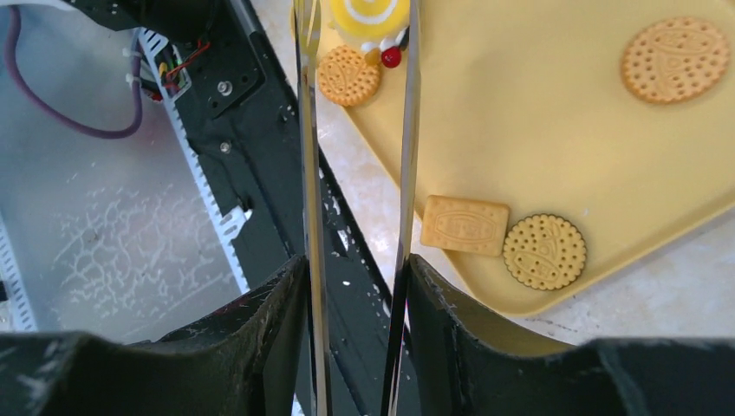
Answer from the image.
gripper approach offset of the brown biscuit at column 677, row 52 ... 12.2 cm
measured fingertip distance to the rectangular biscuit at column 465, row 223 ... 12.6 cm
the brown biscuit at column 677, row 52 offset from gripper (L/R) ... right by 17.9 cm
